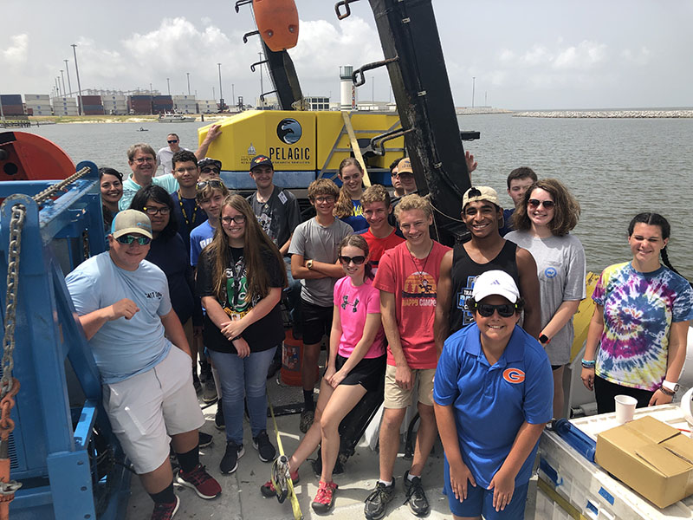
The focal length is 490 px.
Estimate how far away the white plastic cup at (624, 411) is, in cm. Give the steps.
Endpoints: (622, 394), (622, 424)
Physical span ≈ 14.2 cm
Span in the image = 424 − 394 = 30 px
Distance from the camera = focal length × physical span / span in the image = 490 × 14.2 / 30 = 231.9 cm
